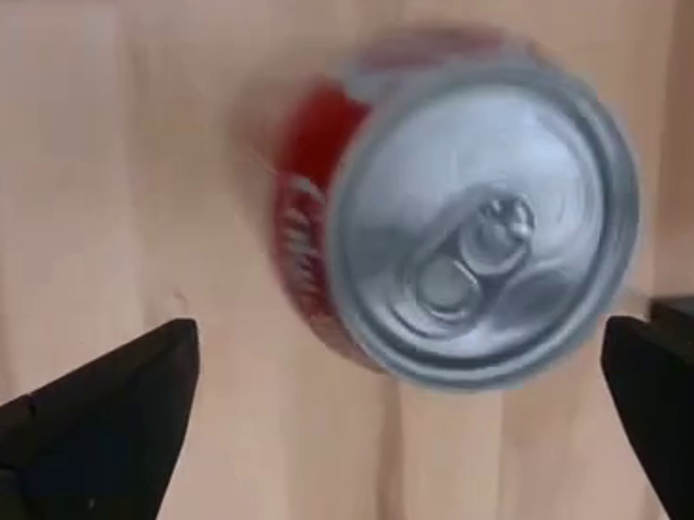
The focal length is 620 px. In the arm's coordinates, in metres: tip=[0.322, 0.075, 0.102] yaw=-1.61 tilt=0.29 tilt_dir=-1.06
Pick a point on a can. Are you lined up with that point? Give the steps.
Can: at (454, 203)
Where the gripper would land: (412, 339)
Offset right in the image ≈ 0.003 m
Offset up in the image ≈ 0.026 m
Image right, in the arm's axes = (cos(yaw), sin(yaw)) = (cos(-1.61), sin(-1.61)) = (-0.039, -0.999)
Image up, in the arm's axes = (-sin(yaw), cos(yaw)) = (0.999, -0.039)
Move = offset right * image right + offset up * image up = 0.003 * (-0.039, -0.999) + 0.026 * (0.999, -0.039) = (0.026, -0.004) m
Target = tip + move = (0.322, 0.075) + (0.026, -0.004) = (0.348, 0.071) m
Length of the move = sqrt(0.026^2 + (-0.004)^2) = 0.026 m
Lined up (within 0.02 m)? 0.026 >= 0.02, so no
